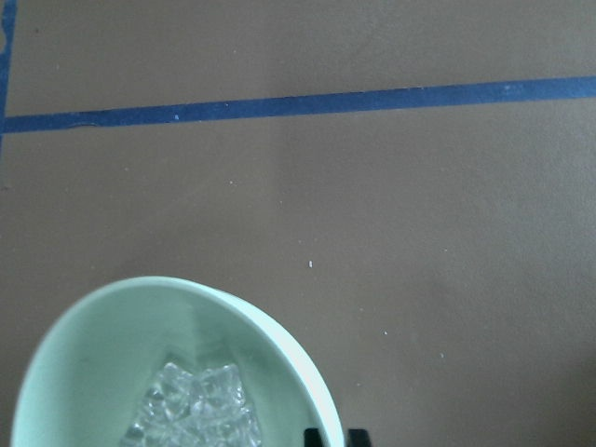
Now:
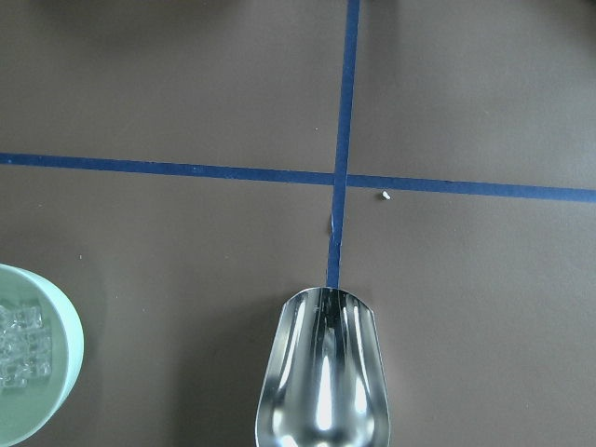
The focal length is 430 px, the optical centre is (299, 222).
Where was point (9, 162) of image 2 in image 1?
[176, 119]
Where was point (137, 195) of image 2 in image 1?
[402, 146]
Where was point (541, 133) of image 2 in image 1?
out of view
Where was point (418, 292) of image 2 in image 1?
out of view
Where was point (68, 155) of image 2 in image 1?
[273, 95]
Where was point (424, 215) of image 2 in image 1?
out of view
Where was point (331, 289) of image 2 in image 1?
out of view
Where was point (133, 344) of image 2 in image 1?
[428, 424]
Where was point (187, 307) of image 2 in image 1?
[531, 347]
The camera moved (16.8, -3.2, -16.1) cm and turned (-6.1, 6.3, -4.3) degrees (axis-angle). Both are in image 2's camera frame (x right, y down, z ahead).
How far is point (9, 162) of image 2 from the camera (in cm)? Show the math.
Match in image 1: (176, 119)
Lens distortion: small
Corrected for the turn = (176, 119) rotated by (6.1, -6.3, 4.3) degrees = (128, 52)
Parallax in x = 128 - 9 = 119 px
Pixels from centre = 128 - 299 = -171 px
Depth = (focal length * move right - pixels from centre * move ahead) / parallax = (430 * 16.8 - (-171) * (-16.1)) / 119 = (7224 - 2753.1) / 119 = 4470.9 / 119 = 37.6 cm
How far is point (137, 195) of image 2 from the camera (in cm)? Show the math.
Match in image 1: (402, 146)
Lens distortion: small
Corrected for the turn = (402, 146) rotated by (6.1, -6.3, 4.3) degrees = (362, 106)
Parallax in x = 362 - 137 = 225 px
Pixels from centre = 362 - 299 = 63 px
Depth = (focal length * move right - pixels from centre * move ahead) / parallax = (430 * 16.8 - 63 * (-16.1)) / 225 = (7224 - (-1014.3)) / 225 = 8238.3 / 225 = 36.6 cm
